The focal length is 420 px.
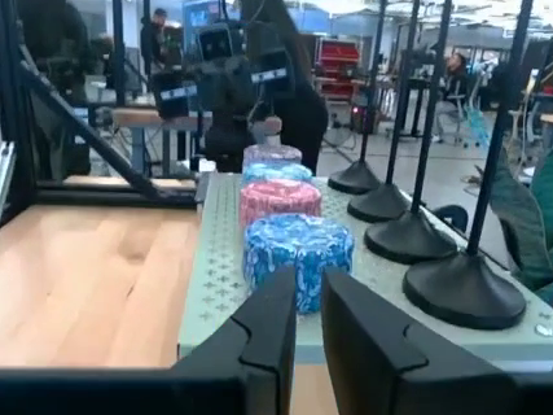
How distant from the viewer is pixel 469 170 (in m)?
4.76

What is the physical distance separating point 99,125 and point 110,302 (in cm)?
171.1

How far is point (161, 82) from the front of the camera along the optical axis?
56.1 centimetres

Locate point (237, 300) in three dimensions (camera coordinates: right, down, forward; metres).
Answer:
(-0.022, 0.052, 0.235)

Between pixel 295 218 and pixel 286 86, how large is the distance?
1.244 feet

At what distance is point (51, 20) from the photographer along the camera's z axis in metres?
1.78

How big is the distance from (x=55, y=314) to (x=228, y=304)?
0.964 feet

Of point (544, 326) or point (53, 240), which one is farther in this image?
point (53, 240)

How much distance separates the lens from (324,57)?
5.63 metres

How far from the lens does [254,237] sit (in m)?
0.22

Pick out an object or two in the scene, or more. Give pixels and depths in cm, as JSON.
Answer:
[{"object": "bases", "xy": [466, 291], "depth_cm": 23.1}]

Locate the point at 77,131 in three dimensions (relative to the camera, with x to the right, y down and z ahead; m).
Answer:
(-0.331, -0.126, 0.692)

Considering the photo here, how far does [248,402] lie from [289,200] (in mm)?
256

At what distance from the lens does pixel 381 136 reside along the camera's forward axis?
19.532 feet

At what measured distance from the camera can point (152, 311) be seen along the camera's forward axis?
0.45 meters

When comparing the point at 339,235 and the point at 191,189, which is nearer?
the point at 339,235

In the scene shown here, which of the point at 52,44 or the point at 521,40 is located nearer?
the point at 521,40

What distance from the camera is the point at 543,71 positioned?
12.004ft
